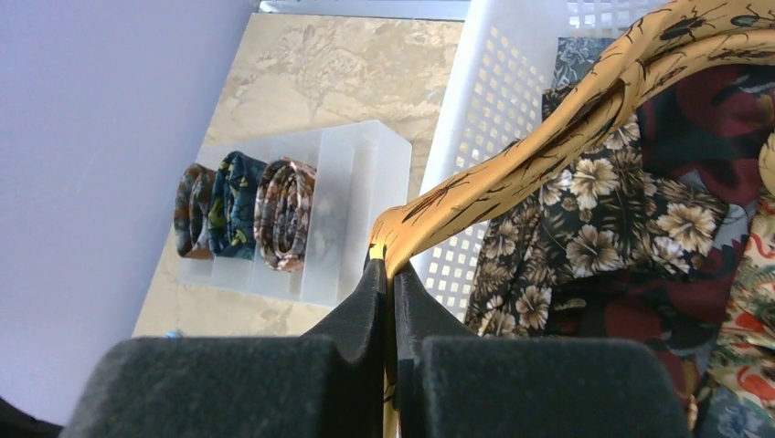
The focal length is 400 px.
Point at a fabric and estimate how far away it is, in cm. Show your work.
Location: (286, 186)
Endpoints: (275, 269), (289, 159)
Size in pixels = √((289 - 275)² + (269 - 159)²) = 111 px
Real size ≈ 10.8 cm
Distance = focal length × real size / size in pixels = 400 × 10.8 / 111 = 38.9 cm
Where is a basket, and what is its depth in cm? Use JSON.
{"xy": [502, 73], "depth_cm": 27.7}
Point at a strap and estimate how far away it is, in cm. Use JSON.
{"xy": [695, 36], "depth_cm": 13.5}
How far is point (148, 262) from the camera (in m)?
0.637
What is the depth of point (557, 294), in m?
0.239
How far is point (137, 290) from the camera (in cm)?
63.9
